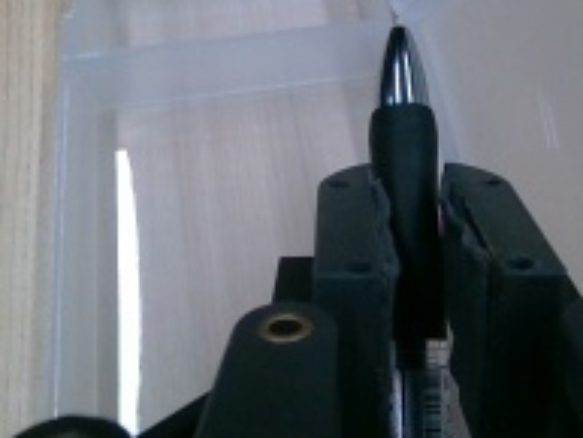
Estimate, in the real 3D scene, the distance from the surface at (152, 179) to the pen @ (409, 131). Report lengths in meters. Best guess: 0.071 m.
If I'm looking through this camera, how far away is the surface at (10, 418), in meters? Close to 0.128 m.
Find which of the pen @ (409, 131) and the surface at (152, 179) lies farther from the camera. That would be the surface at (152, 179).
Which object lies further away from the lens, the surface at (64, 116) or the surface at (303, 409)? It's the surface at (64, 116).
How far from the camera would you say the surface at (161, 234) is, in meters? 0.142 m.
